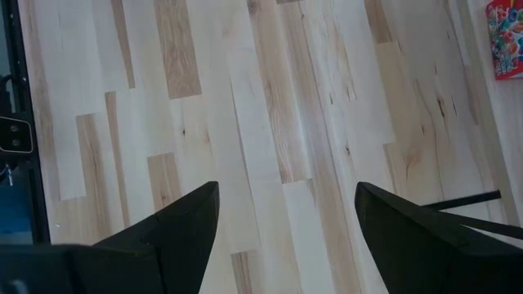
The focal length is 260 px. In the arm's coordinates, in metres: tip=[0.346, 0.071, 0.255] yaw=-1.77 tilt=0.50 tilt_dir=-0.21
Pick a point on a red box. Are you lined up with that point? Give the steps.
Red box: pixel (511, 20)
Going straight down, the gripper lands at: (269, 189)
Offset right in the image: about 0.201 m
Offset up in the image: about 0.146 m
Image right, in the arm's axes = (cos(yaw), sin(yaw)) = (cos(-1.77), sin(-1.77)) = (-0.198, -0.980)
Image up, in the arm's axes = (-sin(yaw), cos(yaw)) = (0.980, -0.198)
Move = offset right * image right + offset up * image up = 0.201 * (-0.198, -0.980) + 0.146 * (0.980, -0.198) = (0.103, -0.226) m
Goal = tip + move = (0.346, 0.071) + (0.103, -0.226) = (0.449, -0.155) m
Distance to move = sqrt(0.103^2 + (-0.226)^2) = 0.248 m
Lined up (within 0.02 m)? 0.248 >= 0.02, so no
